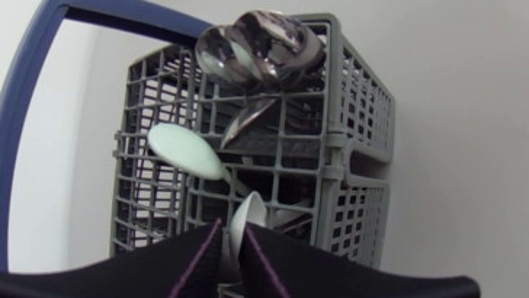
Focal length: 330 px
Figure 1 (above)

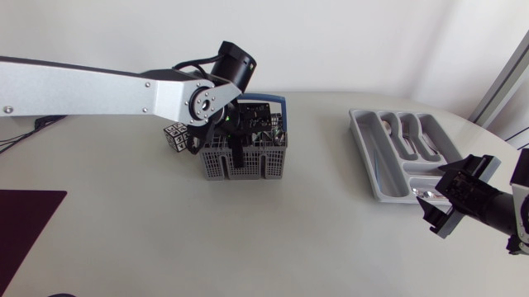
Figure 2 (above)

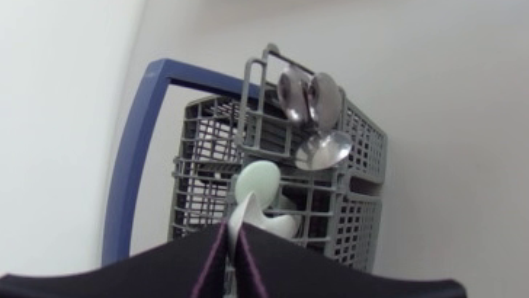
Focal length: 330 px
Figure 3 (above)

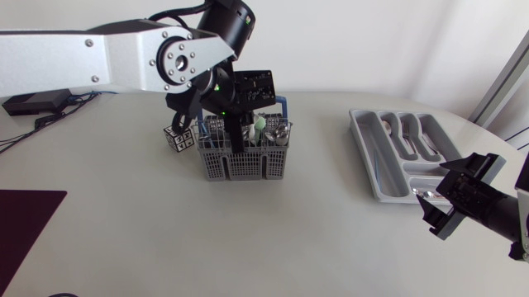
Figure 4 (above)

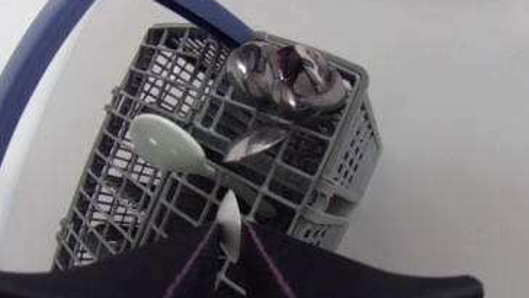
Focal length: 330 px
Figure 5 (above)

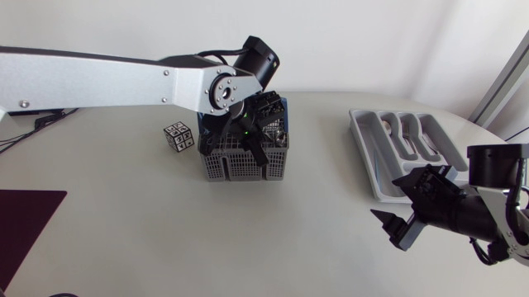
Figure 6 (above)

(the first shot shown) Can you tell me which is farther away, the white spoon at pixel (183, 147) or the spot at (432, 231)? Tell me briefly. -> The more distant is the spot at (432, 231).
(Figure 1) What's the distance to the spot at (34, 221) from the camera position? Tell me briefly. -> It's about 455 mm away.
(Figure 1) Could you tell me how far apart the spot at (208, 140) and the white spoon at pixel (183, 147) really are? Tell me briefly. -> I get 43 mm.
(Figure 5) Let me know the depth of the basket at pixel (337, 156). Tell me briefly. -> Approximately 138 mm.
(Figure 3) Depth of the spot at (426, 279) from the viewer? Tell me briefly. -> Somewhere near 248 mm.
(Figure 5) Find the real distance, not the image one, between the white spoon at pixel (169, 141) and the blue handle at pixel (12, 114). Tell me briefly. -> That's roughly 60 mm.
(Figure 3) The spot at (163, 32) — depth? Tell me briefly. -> I'd estimate 555 mm.
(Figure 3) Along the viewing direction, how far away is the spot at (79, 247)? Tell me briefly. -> 549 mm.
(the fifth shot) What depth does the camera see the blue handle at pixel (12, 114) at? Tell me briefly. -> 82 mm, roughly.
